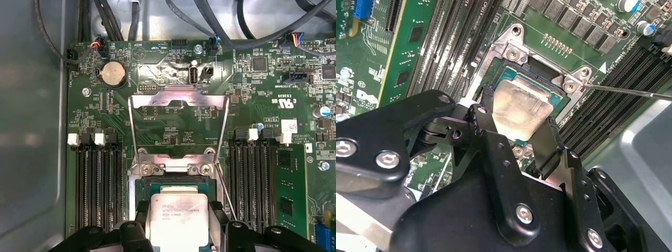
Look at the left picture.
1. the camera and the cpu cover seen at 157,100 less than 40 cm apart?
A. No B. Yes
B
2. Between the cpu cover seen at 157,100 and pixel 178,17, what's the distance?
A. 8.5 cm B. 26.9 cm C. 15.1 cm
A
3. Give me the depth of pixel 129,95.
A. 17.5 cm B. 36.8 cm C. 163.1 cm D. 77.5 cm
A
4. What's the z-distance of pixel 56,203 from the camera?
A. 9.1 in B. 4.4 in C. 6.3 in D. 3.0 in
C
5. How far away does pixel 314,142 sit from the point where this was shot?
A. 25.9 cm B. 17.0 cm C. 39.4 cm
B
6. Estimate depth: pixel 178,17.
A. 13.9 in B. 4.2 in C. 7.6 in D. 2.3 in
C
